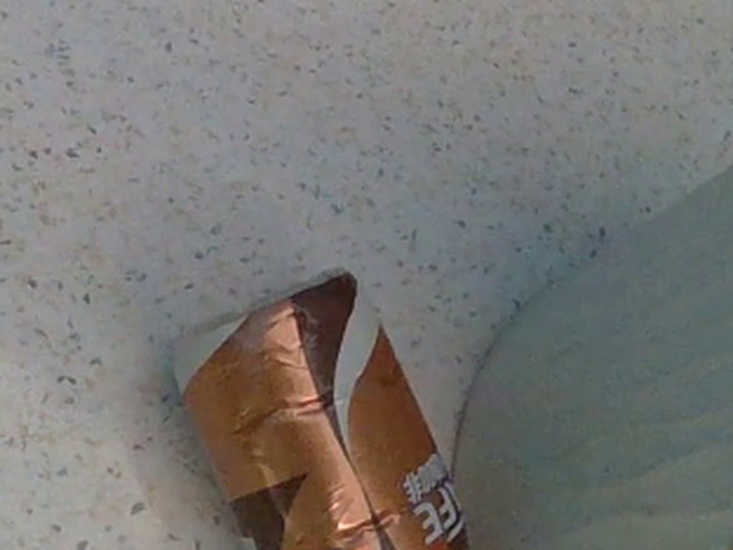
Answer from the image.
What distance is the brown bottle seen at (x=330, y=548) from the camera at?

Roughly 23.2 centimeters.

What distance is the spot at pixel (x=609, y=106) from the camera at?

Roughly 40.9 centimeters.

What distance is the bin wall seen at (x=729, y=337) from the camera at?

Roughly 21.9 centimeters.

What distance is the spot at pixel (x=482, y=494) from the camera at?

Roughly 29.4 centimeters.

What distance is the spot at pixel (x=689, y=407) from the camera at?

Roughly 22.6 centimeters.

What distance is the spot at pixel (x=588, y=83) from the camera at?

Roughly 41.0 centimeters.

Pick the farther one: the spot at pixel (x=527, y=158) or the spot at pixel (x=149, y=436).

The spot at pixel (x=527, y=158).

